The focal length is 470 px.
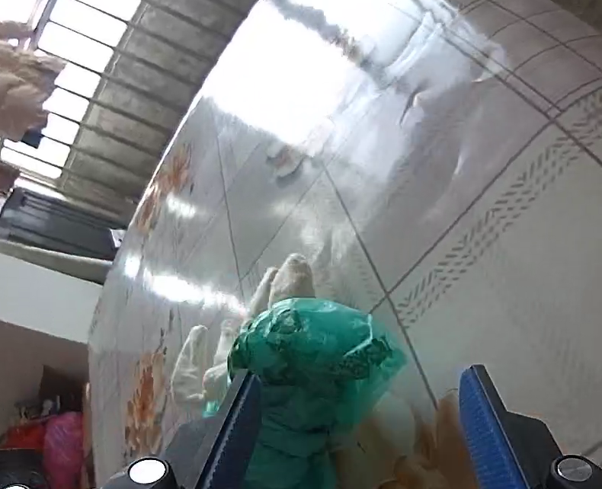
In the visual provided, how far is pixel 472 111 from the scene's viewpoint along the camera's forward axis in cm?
19.0

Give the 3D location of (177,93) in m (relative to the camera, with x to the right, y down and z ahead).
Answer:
(-0.673, -0.806, 2.367)

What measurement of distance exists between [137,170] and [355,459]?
262.5 centimetres

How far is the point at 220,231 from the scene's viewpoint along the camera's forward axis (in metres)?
0.378

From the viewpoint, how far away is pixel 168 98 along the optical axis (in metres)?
2.369

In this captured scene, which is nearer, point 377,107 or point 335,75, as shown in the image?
point 377,107

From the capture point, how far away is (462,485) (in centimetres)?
13.8

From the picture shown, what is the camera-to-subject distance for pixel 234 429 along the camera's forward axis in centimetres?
9.7

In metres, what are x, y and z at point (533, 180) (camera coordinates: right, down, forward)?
(0.083, -0.024, 0.154)

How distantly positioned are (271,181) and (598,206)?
231 millimetres

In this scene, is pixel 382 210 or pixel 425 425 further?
pixel 382 210

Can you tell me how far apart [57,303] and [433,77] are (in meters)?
1.468

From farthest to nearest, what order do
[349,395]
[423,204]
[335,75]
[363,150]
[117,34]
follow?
[117,34] > [335,75] > [363,150] > [423,204] > [349,395]

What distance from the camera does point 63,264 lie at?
1521mm

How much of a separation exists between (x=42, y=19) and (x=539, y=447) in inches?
99.88

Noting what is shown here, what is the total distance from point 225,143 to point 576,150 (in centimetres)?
34.3

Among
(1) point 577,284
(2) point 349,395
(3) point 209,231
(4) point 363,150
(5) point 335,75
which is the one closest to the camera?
(1) point 577,284

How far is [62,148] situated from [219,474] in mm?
2702

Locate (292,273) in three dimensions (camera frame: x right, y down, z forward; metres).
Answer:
(-0.005, 0.015, 0.240)

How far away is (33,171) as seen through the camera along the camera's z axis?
7.813ft

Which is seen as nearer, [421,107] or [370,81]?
[421,107]

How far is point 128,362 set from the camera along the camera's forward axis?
51.8cm

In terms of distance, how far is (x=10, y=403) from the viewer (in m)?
1.333
